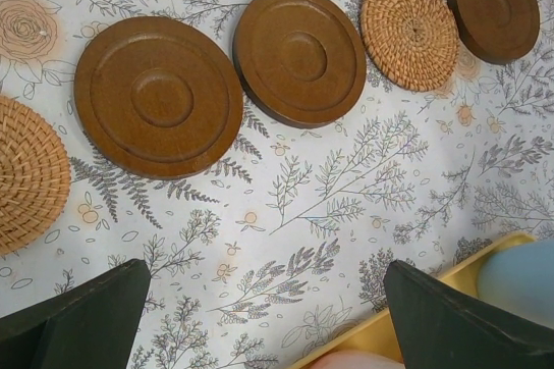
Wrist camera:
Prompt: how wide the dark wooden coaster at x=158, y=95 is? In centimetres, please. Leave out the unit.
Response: 10.7

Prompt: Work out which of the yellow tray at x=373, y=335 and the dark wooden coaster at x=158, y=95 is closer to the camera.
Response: dark wooden coaster

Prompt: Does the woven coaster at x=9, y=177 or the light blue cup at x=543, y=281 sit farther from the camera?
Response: light blue cup

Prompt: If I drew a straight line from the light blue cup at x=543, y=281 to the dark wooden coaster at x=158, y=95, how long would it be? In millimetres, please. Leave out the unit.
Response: 306

